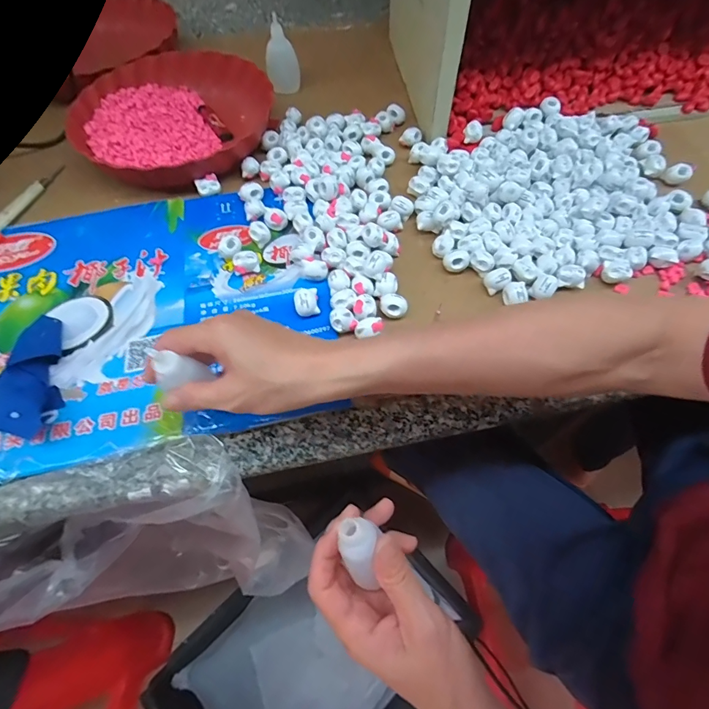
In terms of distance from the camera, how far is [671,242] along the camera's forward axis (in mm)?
395

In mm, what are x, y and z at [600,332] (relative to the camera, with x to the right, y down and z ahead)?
(160, -14, 260)

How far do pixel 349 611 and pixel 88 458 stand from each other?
23.9 centimetres

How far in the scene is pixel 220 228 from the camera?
1.455ft

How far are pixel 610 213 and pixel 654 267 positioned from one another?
0.229 feet

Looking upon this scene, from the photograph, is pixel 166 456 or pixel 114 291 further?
pixel 114 291

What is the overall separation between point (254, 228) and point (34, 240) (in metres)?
0.249

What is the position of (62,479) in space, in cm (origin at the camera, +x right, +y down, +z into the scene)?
(-23.7, 10.2, 32.4)

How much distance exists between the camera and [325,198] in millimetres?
440

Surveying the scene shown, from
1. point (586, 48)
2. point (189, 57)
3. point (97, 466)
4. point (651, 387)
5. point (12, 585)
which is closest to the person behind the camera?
point (651, 387)

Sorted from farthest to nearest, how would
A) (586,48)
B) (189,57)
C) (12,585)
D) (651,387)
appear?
(189,57), (586,48), (12,585), (651,387)

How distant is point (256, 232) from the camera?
0.418 m

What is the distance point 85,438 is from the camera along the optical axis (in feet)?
1.091

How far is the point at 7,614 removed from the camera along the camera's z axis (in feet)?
1.227

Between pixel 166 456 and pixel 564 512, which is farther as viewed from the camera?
pixel 564 512

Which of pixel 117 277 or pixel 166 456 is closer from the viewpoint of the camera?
pixel 166 456

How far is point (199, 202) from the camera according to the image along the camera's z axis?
0.460 metres

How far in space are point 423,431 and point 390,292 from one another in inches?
5.28

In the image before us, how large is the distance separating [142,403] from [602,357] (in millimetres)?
356

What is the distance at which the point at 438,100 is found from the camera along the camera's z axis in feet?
1.490

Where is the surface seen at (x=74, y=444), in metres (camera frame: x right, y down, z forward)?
(-0.232, 0.075, 0.331)

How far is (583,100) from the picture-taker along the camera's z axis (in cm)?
50.1

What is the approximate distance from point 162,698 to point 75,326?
2.307 ft
